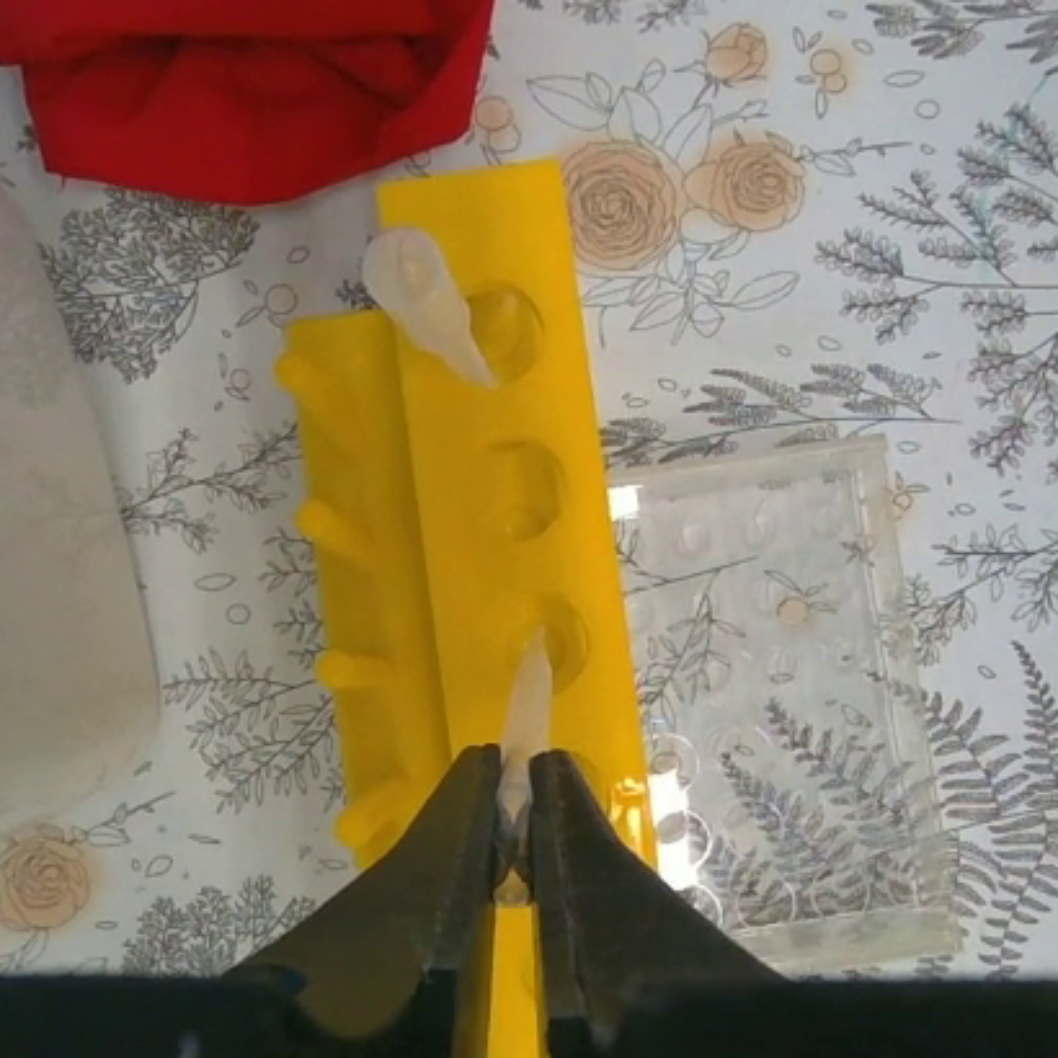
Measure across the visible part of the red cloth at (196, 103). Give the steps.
Actual span: about 12.0 cm
Opposite edges: (29, 103), (473, 103)
Apparent span = 473 - 29 = 444 px
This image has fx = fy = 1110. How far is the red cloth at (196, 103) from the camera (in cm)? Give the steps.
Distance from the camera = focal length * actual span / apparent span = 1110 * 12.0 / 444 = 30.0 cm
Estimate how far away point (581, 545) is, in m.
0.223
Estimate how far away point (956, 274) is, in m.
0.317
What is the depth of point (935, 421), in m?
0.315
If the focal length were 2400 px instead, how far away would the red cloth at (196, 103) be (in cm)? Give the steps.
Distance from the camera = focal length * actual span / apparent span = 2400 * 12.0 / 444 = 64.9 cm
